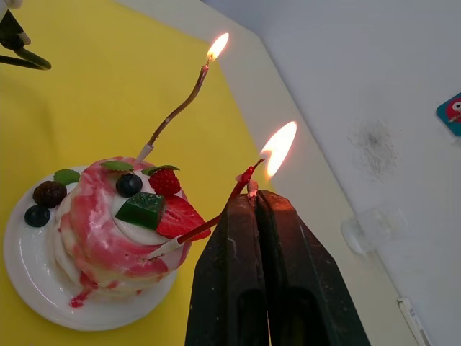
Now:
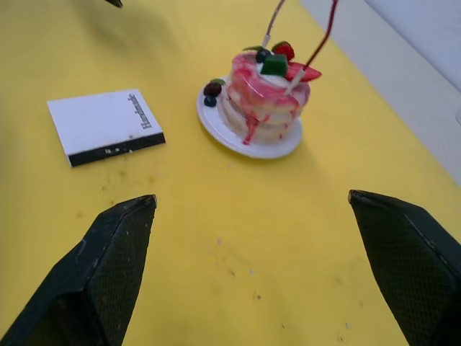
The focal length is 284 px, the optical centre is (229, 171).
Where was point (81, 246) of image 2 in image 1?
on the gripper
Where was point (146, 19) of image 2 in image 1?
out of view
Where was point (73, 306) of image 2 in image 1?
on the gripper
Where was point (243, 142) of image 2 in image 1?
[73, 302]
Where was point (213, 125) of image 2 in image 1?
[26, 264]
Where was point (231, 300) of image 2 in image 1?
out of view
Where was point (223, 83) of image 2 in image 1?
[76, 181]
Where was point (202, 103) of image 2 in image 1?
[22, 219]
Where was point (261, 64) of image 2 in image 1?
[122, 201]
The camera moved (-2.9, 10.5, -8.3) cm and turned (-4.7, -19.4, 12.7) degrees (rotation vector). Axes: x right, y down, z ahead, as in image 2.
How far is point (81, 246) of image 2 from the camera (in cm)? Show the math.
Same point in image 1: it moves with the camera, so can't triangulate
Depth by eye ≈ 6.7 cm
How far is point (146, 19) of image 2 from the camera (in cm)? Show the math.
Same point in image 1: out of view, so can't triangulate
Depth by eye ≈ 38.1 cm
